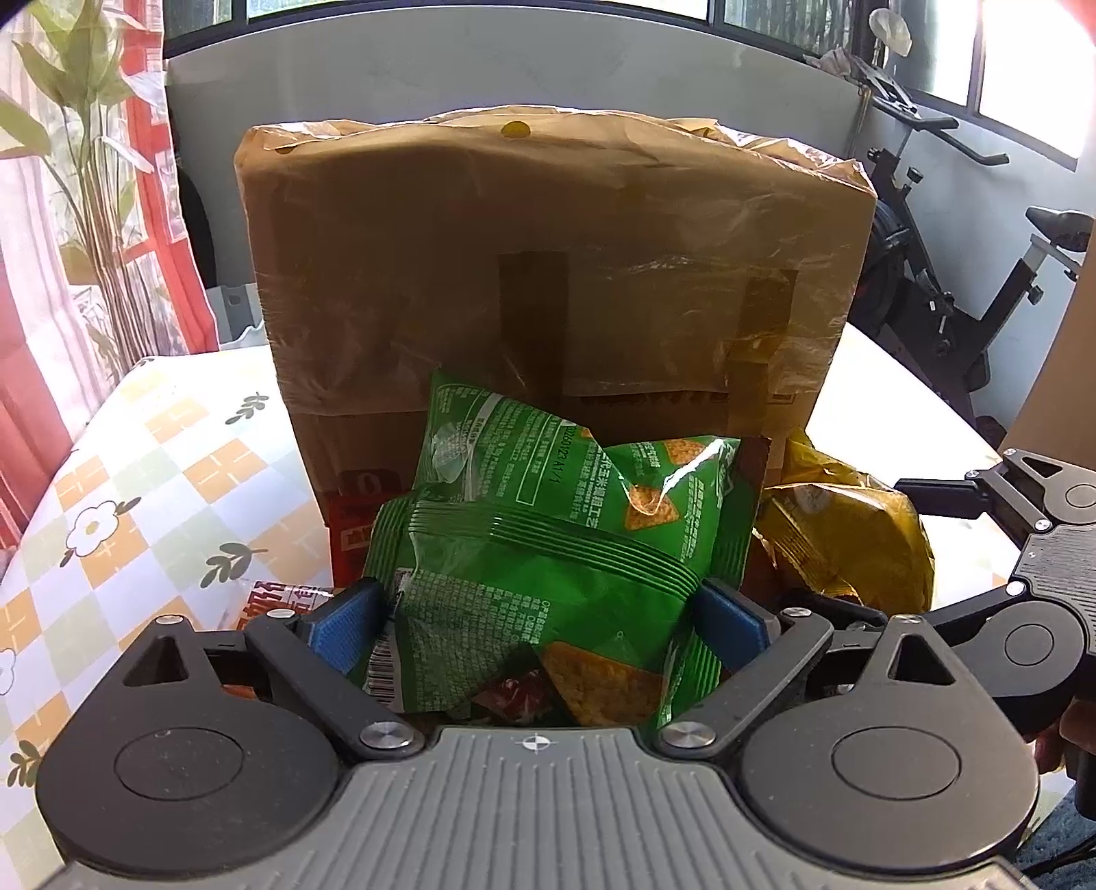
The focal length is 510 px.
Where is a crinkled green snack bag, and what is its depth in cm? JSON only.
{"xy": [488, 446], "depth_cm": 13.5}
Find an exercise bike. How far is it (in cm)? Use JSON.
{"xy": [899, 291], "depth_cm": 121.7}
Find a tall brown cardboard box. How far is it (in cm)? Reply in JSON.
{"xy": [637, 276], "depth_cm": 20.6}
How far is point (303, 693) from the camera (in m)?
0.068
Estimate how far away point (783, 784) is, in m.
0.047
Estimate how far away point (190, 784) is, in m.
0.042
